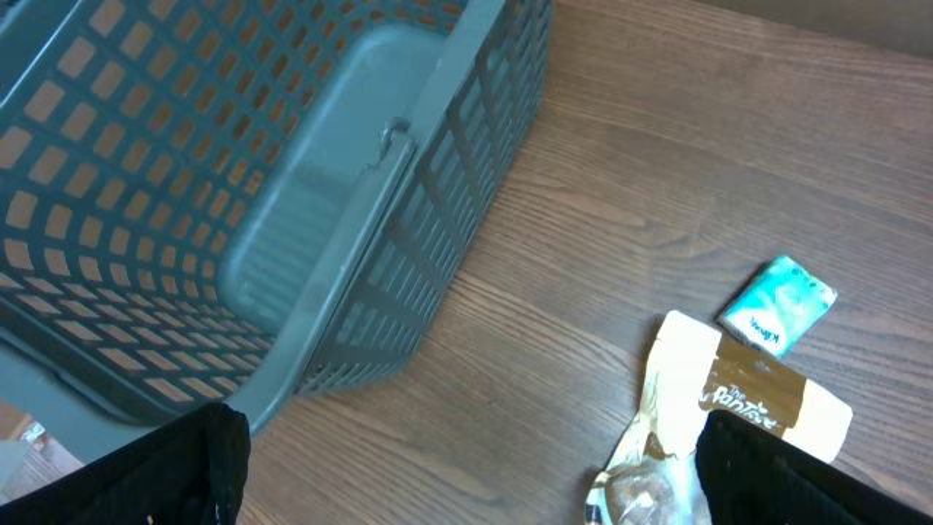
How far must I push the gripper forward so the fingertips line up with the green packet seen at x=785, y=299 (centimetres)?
The green packet seen at x=785, y=299 is 25.7 cm ahead.
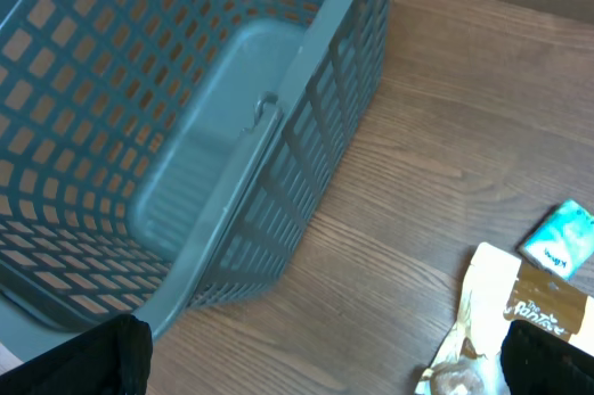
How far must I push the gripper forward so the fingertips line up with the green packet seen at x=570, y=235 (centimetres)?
The green packet seen at x=570, y=235 is 25.6 cm ahead.
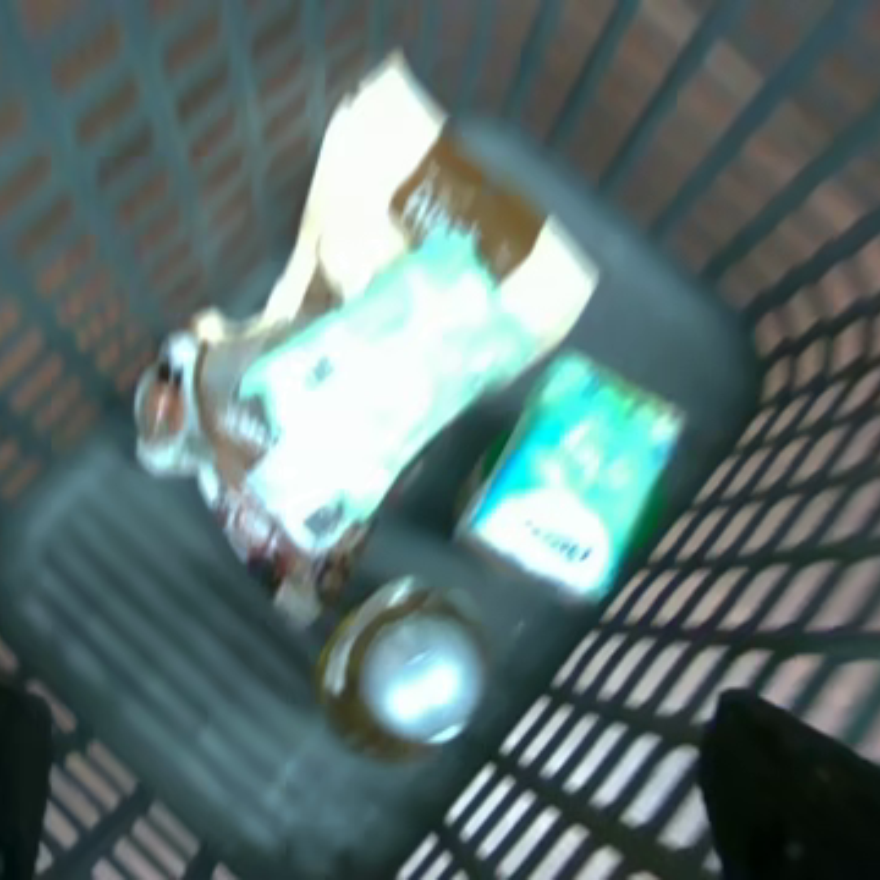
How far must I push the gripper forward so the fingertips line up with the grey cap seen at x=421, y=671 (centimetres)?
The grey cap seen at x=421, y=671 is 8.3 cm ahead.
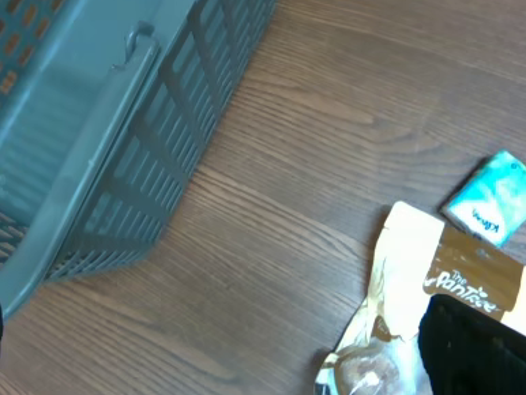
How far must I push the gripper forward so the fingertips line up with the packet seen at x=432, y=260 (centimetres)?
The packet seen at x=432, y=260 is 21.3 cm ahead.
